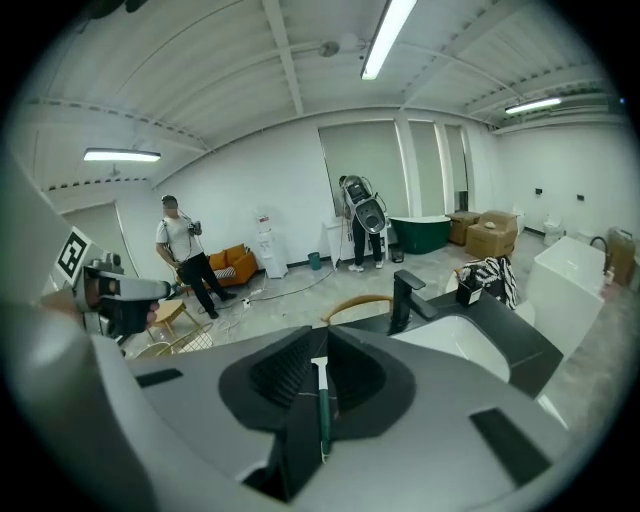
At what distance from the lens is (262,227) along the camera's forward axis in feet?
7.85

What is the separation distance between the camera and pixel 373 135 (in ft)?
7.23

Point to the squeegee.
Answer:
[323, 409]

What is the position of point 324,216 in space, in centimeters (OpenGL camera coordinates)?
(10.0, 65.1, -261.3)

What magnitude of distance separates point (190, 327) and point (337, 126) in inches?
154.59

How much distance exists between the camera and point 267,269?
2586 millimetres

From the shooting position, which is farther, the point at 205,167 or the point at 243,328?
the point at 205,167

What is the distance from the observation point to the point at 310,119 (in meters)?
2.05

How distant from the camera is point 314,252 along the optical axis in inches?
107.30

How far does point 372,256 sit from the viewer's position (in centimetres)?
259.0

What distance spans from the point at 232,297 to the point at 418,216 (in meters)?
3.65

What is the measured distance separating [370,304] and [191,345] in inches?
65.14

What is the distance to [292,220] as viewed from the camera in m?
2.63

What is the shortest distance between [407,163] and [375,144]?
2.240ft

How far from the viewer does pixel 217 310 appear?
6.485 feet

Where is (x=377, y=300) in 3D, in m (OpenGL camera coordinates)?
(0.285, -0.230, -0.687)

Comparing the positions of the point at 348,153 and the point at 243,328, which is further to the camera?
the point at 348,153

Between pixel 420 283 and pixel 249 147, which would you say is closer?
pixel 420 283
